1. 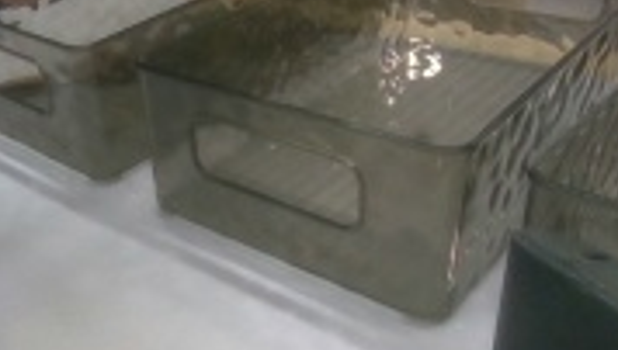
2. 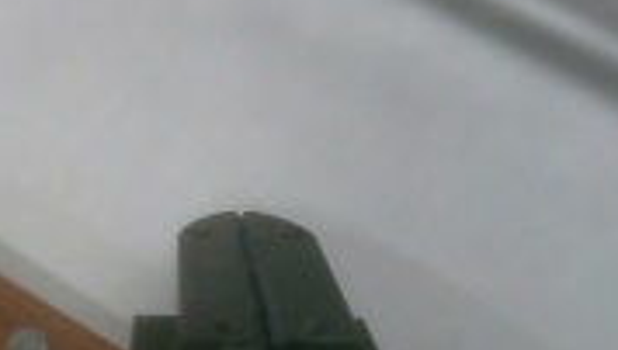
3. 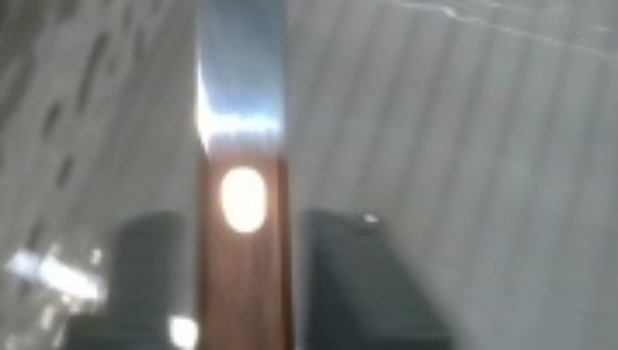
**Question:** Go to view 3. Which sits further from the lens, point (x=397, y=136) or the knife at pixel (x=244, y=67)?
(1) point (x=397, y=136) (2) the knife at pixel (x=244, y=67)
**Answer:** (1)

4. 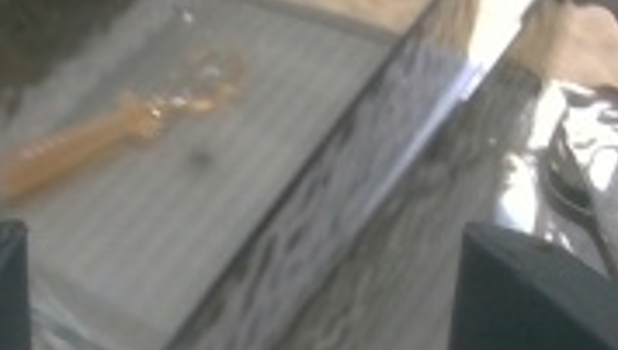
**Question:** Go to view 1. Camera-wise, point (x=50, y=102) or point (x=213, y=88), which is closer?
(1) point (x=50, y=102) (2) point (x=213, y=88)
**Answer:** (2)

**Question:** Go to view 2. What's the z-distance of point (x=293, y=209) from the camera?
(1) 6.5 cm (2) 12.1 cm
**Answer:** (2)

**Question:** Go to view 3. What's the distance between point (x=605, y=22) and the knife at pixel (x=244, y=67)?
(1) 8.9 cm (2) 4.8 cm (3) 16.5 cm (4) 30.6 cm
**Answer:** (3)

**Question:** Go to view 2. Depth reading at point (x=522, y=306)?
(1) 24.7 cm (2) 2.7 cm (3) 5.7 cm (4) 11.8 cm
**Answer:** (4)

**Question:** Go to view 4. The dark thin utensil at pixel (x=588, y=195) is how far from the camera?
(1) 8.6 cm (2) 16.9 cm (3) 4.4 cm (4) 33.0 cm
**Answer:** (4)

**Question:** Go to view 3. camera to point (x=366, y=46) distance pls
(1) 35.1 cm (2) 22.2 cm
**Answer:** (2)

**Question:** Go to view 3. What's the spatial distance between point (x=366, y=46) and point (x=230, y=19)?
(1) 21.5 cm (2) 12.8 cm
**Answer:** (2)

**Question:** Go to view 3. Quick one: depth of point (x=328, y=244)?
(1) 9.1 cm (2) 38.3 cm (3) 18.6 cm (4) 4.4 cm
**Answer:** (1)

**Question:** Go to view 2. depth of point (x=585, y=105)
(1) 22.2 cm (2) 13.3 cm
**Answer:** (2)

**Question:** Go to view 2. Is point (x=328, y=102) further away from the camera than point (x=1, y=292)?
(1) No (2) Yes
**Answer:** (2)

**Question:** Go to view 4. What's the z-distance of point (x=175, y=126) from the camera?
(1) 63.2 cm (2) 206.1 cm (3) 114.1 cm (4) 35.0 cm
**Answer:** (4)

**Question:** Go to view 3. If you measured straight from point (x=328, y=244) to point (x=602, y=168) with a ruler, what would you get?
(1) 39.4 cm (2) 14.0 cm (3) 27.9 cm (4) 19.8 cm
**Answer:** (2)

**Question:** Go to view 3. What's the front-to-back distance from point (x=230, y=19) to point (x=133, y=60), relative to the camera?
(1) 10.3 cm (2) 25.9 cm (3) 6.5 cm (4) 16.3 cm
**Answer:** (1)

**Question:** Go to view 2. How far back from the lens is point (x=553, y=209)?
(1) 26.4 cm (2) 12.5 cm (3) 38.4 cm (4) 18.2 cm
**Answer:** (2)

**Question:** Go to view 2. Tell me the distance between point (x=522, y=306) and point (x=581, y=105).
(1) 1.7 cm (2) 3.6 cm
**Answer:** (2)

